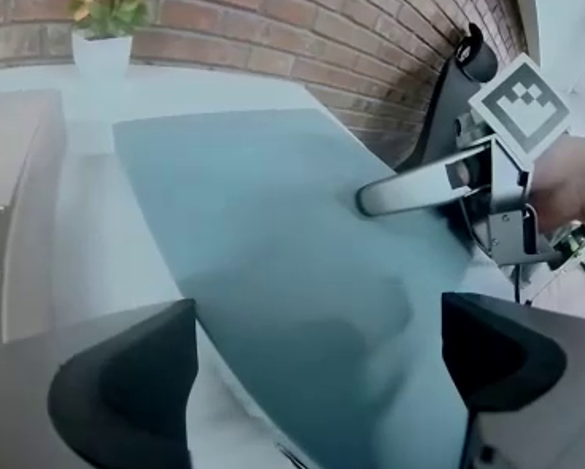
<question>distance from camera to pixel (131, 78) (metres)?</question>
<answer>Depth: 0.293 m.</answer>
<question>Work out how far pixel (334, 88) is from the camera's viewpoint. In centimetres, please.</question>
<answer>Around 57.1 cm.</answer>
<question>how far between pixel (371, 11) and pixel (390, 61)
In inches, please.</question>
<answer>approx 7.7 in</answer>
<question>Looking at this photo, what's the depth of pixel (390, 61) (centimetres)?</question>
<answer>Somewhere near 56.1 cm.</answer>
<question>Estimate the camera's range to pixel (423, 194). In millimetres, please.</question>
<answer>It's roughly 157 mm from the lens.</answer>
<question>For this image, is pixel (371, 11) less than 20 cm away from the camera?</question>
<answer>No.</answer>
